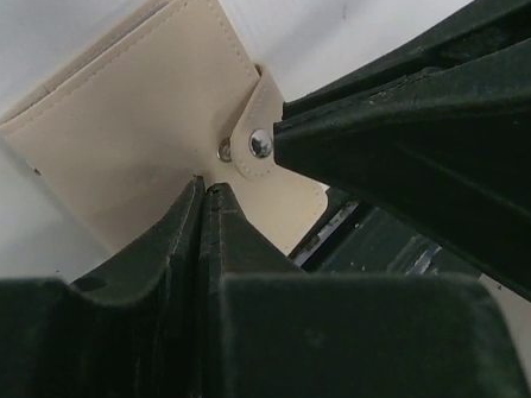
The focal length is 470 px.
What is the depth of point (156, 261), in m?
0.084
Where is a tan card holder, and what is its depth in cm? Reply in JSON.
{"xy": [166, 102], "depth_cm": 15.1}
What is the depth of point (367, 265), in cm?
24.9
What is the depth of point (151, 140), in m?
0.150
